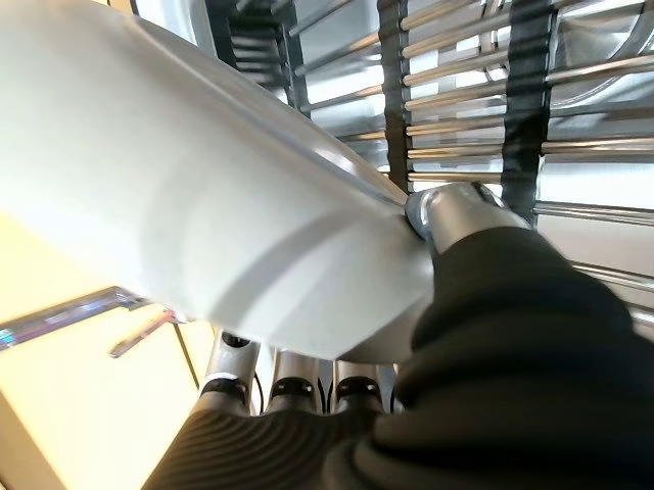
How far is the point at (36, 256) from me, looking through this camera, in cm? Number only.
33.1
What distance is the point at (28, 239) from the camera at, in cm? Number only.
32.4
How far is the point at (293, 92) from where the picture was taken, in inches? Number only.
11.1
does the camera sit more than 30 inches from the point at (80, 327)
Nope
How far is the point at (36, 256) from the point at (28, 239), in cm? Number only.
2.0
